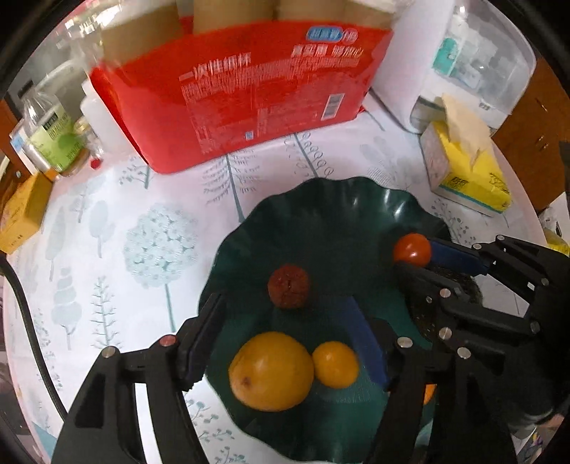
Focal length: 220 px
how far is the point at (215, 223) from the point at (308, 138) in real life
=> 146 millimeters
Estimate depth: the point at (321, 232).
=> 181 millimeters
Tell me the distance from the viewpoint to the point at (308, 138).
=> 238 millimeters
Camera distance of the point at (324, 212)?
=> 182 millimeters
How far apart, point to point, are the point at (324, 212) and the point at (362, 275)?
=> 61 millimeters
What's farther from the viewpoint: the point at (215, 223) or the point at (186, 317)?
=> the point at (215, 223)
